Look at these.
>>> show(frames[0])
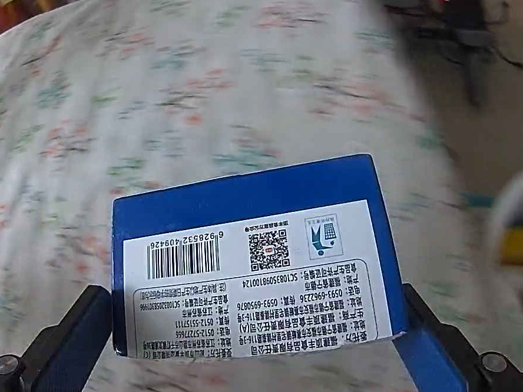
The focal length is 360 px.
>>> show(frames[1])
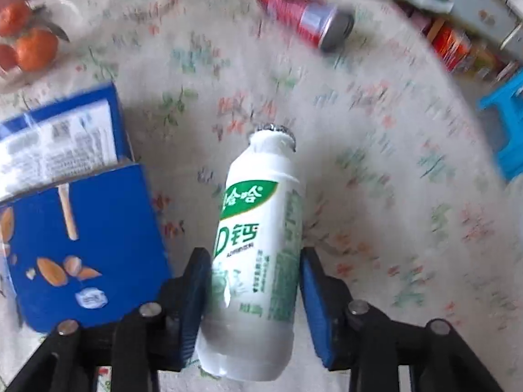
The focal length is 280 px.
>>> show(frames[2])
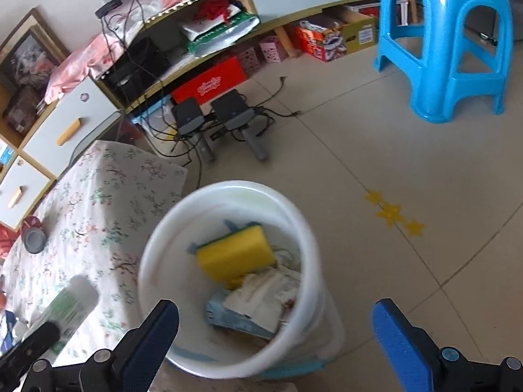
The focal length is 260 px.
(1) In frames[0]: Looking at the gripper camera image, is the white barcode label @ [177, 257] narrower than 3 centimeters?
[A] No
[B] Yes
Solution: [B]
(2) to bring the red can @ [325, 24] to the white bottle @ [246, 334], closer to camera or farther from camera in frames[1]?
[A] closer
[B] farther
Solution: [A]
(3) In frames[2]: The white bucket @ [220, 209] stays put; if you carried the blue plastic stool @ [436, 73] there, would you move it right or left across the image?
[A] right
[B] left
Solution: [B]
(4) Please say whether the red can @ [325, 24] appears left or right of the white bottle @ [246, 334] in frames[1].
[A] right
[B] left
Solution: [A]
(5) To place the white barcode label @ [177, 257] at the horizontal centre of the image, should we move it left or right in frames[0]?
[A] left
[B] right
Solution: [B]
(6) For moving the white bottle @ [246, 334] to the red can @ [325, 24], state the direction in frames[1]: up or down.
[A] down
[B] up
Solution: [B]
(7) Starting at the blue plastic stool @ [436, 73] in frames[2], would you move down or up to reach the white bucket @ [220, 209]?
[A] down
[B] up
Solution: [A]
